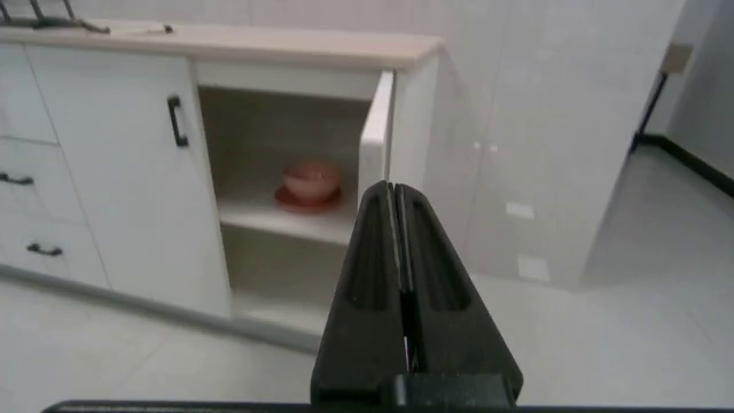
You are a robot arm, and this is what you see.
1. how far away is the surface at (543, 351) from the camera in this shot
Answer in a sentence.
The range from the camera to the surface at (543, 351) is 107.3 cm.
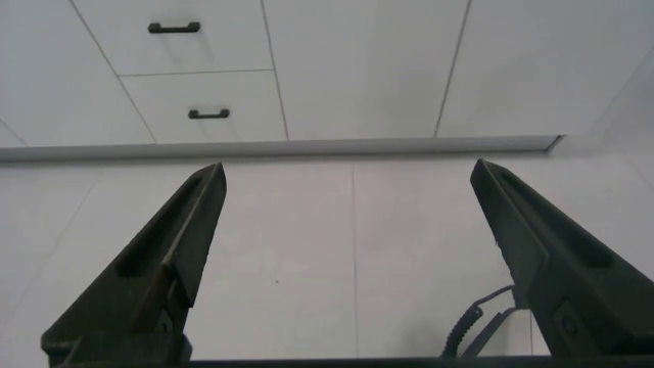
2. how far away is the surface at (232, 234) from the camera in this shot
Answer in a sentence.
The range from the camera to the surface at (232, 234) is 89.0 cm.
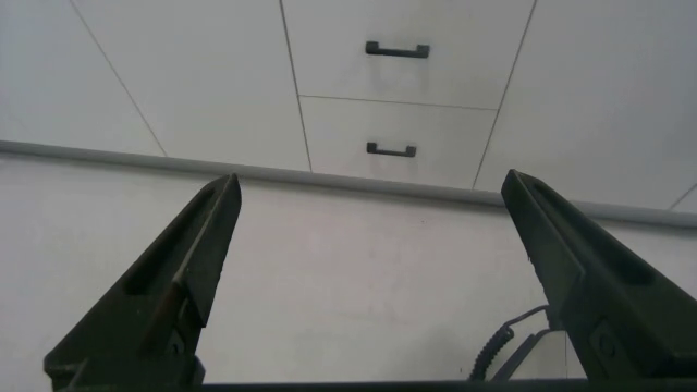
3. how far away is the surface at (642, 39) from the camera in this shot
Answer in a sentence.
The range from the camera to the surface at (642, 39) is 52.6 cm.
